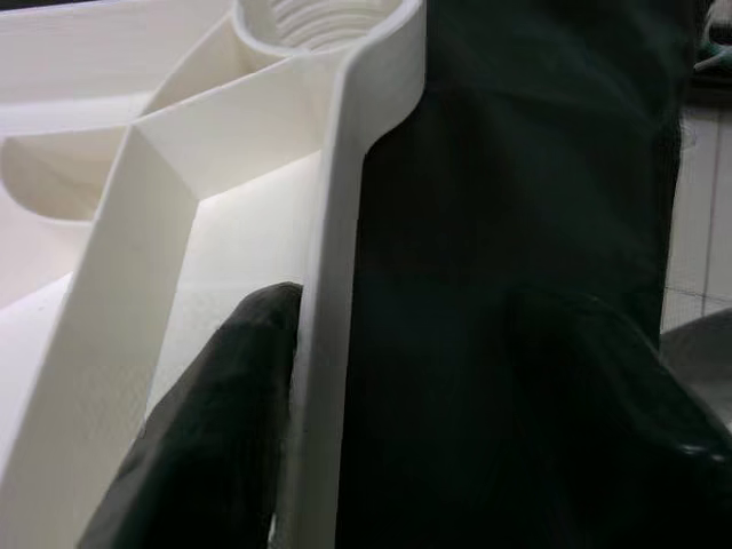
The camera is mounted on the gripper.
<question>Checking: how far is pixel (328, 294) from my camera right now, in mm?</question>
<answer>94</answer>
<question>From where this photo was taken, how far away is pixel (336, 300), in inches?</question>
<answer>3.9</answer>
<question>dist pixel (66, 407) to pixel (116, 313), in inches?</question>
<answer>1.1</answer>
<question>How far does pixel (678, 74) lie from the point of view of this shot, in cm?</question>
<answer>14.8</answer>
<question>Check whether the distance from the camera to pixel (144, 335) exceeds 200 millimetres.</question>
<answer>No</answer>
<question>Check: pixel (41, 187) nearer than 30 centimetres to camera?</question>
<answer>Yes</answer>
